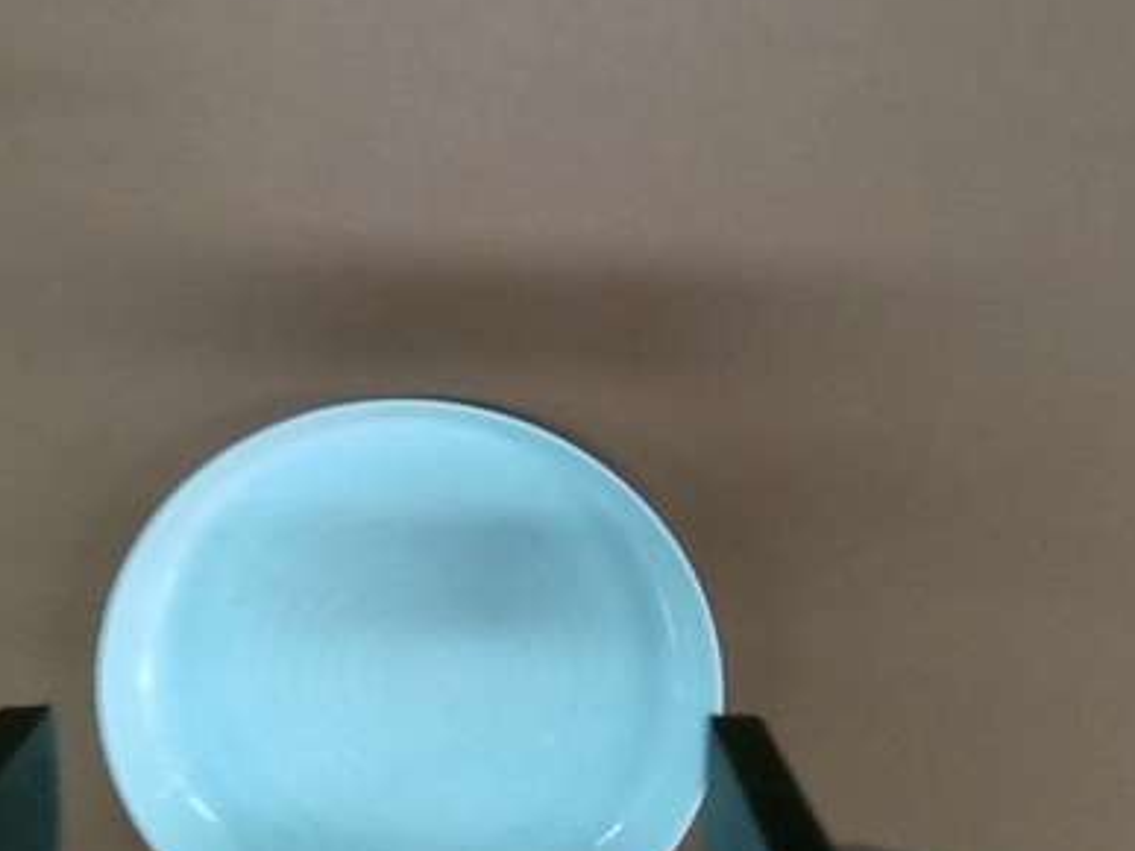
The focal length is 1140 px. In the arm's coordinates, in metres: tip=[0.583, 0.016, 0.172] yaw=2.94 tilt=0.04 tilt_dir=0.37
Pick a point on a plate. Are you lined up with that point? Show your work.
Plate: pixel (412, 658)
Going straight down, the gripper lands at: (446, 459)
Gap right in the picture ≈ -0.012 m
Gap up in the picture ≈ -0.063 m
Picture right, in the arm's axes = (cos(yaw), sin(yaw)) = (cos(2.94), sin(2.94)) = (-0.980, 0.200)
Picture up, in the arm's axes = (-sin(yaw), cos(yaw)) = (-0.200, -0.980)
Move = gap right × picture right + gap up × picture up = -0.012 × (-0.980, 0.200) + (-0.063) × (-0.200, -0.980) = (0.024, 0.059) m
New position = tip + move = (0.583, 0.016) + (0.024, 0.059) = (0.607, 0.075) m
Length of the move = √(0.024² + 0.059²) = 0.064 m
Lined up (within 0.02 m)? 0.064 ≥ 0.02, so no
